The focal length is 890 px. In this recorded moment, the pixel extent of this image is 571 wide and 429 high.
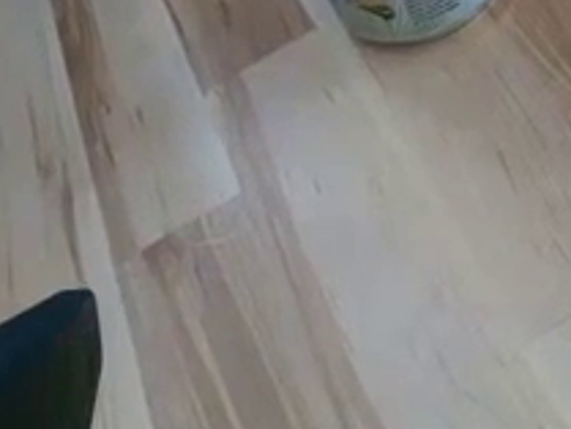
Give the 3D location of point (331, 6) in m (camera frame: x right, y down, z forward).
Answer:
(0.015, -0.064, 0.272)

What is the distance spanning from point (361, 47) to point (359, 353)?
107mm

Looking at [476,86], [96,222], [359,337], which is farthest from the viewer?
[96,222]

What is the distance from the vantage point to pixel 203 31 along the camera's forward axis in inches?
12.46

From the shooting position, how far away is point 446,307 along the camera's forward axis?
0.210m

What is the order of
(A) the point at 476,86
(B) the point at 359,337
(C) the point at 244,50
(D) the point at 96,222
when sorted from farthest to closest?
(C) the point at 244,50 > (D) the point at 96,222 > (A) the point at 476,86 > (B) the point at 359,337

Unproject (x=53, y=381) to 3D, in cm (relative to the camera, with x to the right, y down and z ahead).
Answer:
(-2.2, 1.6, 8.8)

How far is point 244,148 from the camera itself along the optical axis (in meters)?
0.272

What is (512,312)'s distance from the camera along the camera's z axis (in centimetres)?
20.2

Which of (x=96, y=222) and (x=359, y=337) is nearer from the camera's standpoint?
(x=359, y=337)

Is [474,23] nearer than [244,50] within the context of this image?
Yes

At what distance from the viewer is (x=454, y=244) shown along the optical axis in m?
0.218

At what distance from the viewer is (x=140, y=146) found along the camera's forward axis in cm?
29.3

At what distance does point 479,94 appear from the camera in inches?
9.61

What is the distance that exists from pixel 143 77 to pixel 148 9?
39 millimetres

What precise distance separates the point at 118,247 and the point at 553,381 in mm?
137

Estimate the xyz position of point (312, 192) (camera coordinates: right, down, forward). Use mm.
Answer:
(8, -6, 249)

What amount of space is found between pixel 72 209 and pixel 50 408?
0.208m

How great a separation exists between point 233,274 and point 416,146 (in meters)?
0.061

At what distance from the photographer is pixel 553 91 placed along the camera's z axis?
234 millimetres

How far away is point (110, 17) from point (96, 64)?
0.026 meters

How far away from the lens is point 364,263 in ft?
0.745
